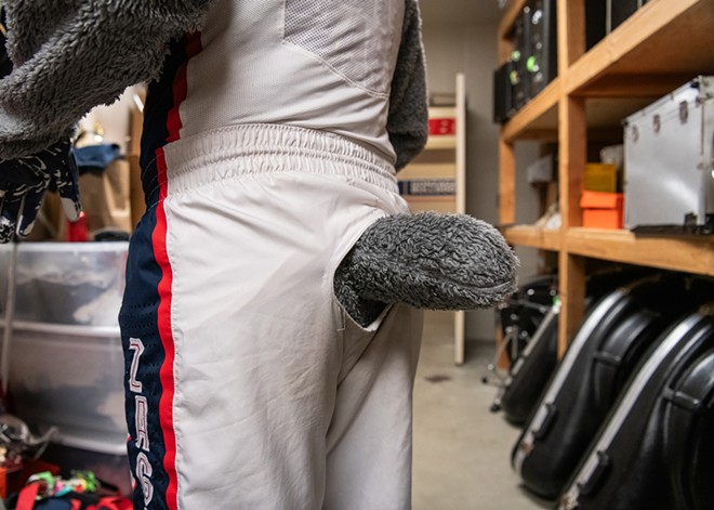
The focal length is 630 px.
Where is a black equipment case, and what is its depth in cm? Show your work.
Position in the image: (594, 378)
Edge pixels: (525, 484), (665, 274)
Apparent span = sqrt((665 - 525)^2 + (484 - 274)^2) = 252 px
Real span: about 74.6 cm
Depth = focal length * real span / apparent span = 630 * 74.6 / 252 = 186.5 cm
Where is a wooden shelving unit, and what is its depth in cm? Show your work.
Position in the image: (446, 173)
Edge pixels: (457, 76), (457, 364)
Apparent span = 364 - 76 = 288 px
Real span: about 177.1 cm
Depth = focal length * real span / apparent span = 630 * 177.1 / 288 = 387.4 cm
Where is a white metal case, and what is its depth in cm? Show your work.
Position in the image: (672, 162)
Edge pixels: (661, 231), (685, 85)
Apparent span = sqrt((685 - 661)^2 + (231 - 85)^2) = 148 px
Real span: about 36.5 cm
Depth = focal length * real span / apparent span = 630 * 36.5 / 148 = 155.4 cm
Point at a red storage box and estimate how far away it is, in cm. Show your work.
Position in the image: (602, 209)
Edge pixels: (580, 203), (621, 216)
Apparent span = sqrt((621 - 580)^2 + (216 - 203)^2) = 43 px
Real span: about 14.5 cm
Depth = focal length * real span / apparent span = 630 * 14.5 / 43 = 212.4 cm
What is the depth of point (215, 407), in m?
0.892
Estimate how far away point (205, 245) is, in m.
0.907
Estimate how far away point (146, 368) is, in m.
0.933
